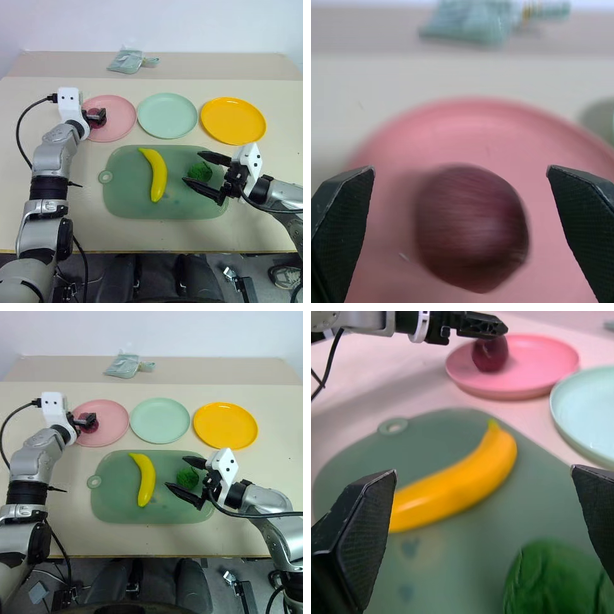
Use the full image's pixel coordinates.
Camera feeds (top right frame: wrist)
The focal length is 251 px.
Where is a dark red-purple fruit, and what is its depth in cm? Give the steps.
Position in the image: (472, 227)
Endpoints: (471, 165), (471, 291)
Span in pixels = 291 - 165 = 126 px
True span ≈ 5.4 cm
Distance = focal length · true span / span in pixels = 251 · 5.4 / 126 = 10.8 cm
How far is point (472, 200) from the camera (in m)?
0.106
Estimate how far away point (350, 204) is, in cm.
7.9
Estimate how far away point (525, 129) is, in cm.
20.9
